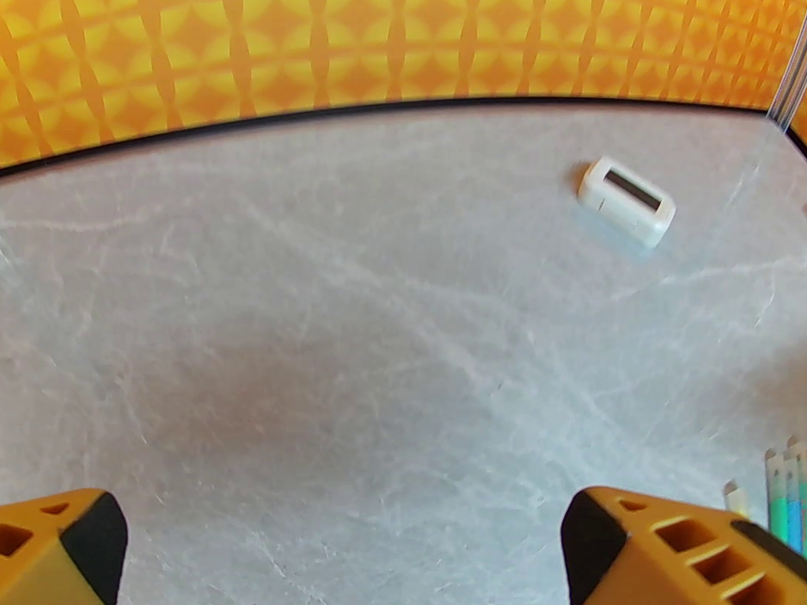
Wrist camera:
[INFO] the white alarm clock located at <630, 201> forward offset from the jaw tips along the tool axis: 28.9 centimetres
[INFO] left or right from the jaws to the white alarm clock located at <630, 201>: right
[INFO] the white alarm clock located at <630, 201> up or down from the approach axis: down
